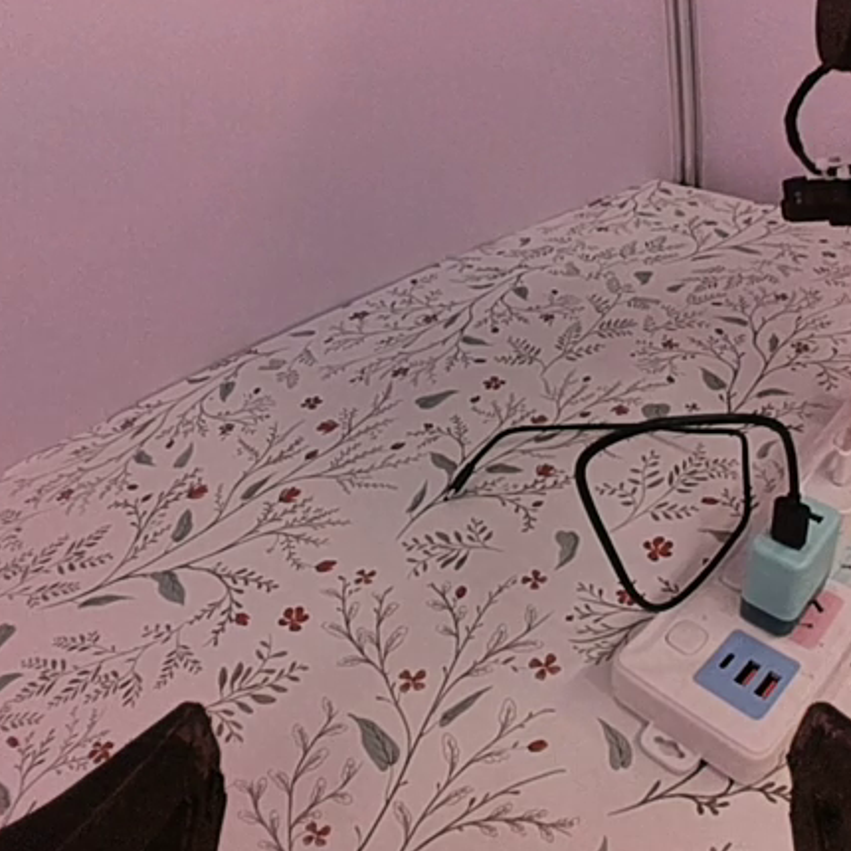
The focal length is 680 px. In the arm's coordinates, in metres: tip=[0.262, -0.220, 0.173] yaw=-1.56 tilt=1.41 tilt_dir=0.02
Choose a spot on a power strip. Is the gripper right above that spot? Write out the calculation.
Power strip: at (721, 691)
Spot straight below the gripper: below the picture
Gap right in the picture ≈ 0.073 m
Gap up in the picture ≈ 0.089 m
Picture right, in the arm's axes = (cos(yaw), sin(yaw)) = (cos(-1.56), sin(-1.56)) = (0.011, -1.000)
Picture up, in the arm's axes = (-sin(yaw), cos(yaw)) = (1.000, 0.011)
Move = gap right × picture right + gap up × picture up = 0.073 × (0.011, -1.000) + 0.089 × (1.000, 0.011) = (0.090, -0.072) m
Goal = tip + move = (0.262, -0.220) + (0.090, -0.072) = (0.352, -0.292) m
Distance to move = √(0.090² + (-0.072)²) = 0.115 m
Lined up (within 0.02 m)? 0.115 ≥ 0.02, so no
